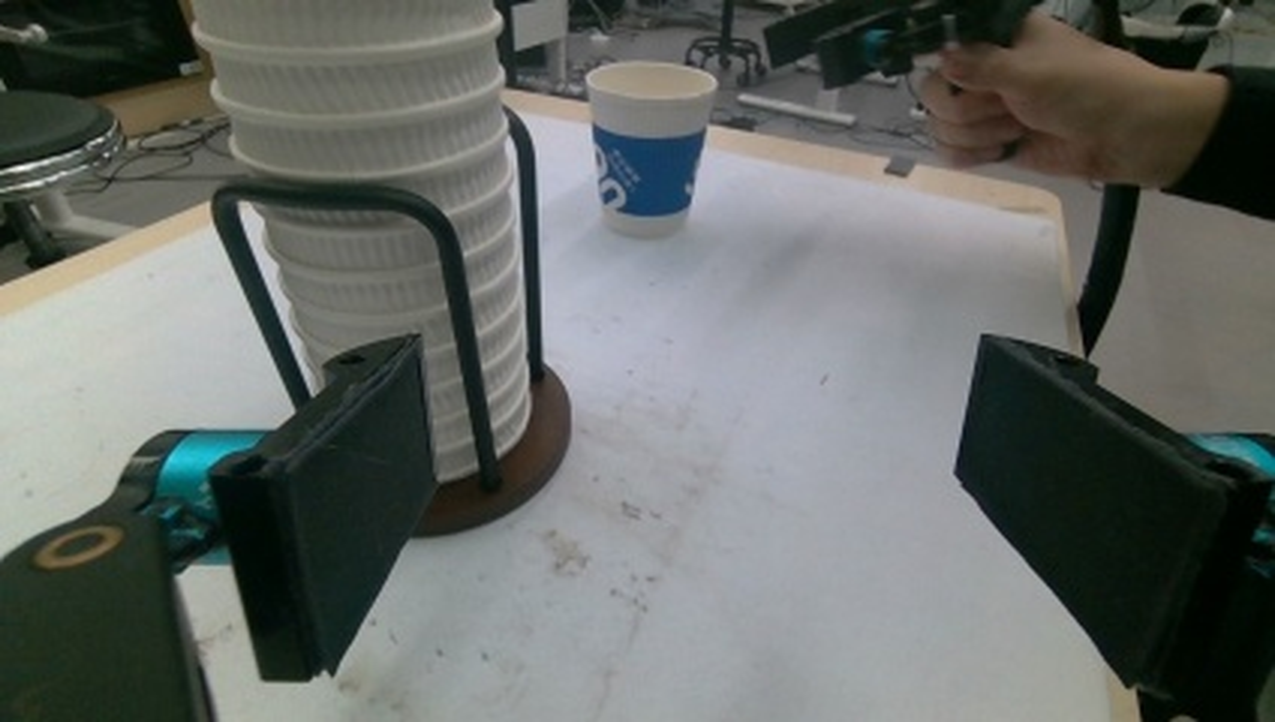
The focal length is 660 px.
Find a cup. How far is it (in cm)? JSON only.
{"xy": [645, 151], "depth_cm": 38.2}
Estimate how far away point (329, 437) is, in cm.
7.4
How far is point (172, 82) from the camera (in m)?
2.288
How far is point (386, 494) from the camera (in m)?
0.087
